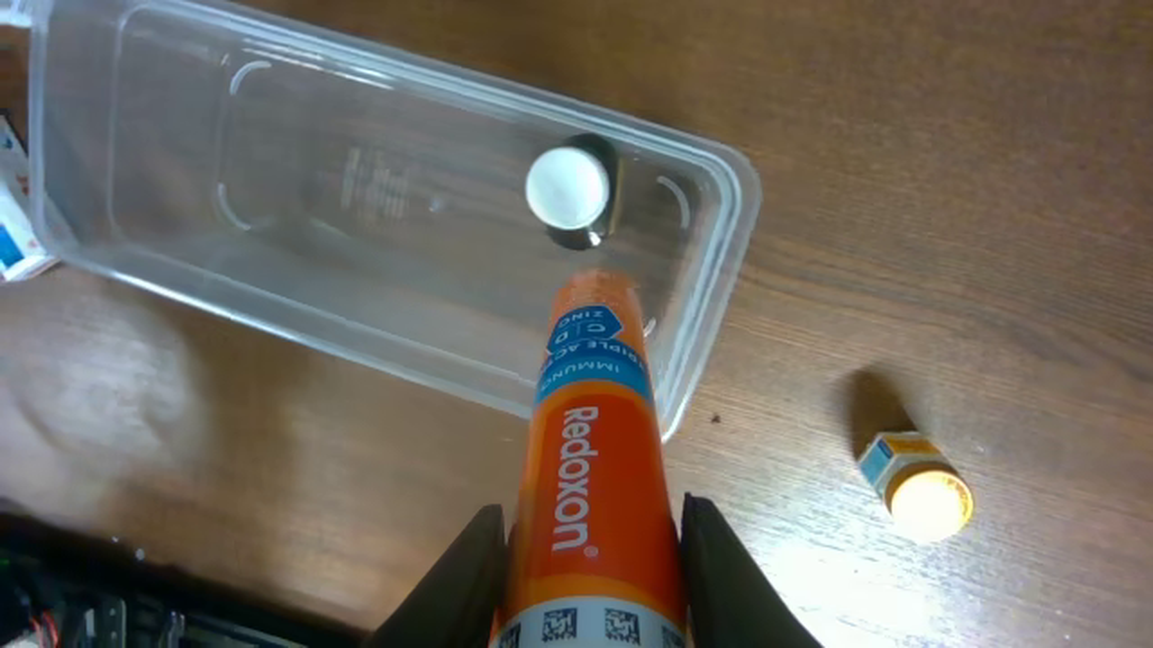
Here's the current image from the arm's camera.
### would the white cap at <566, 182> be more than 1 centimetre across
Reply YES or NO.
YES

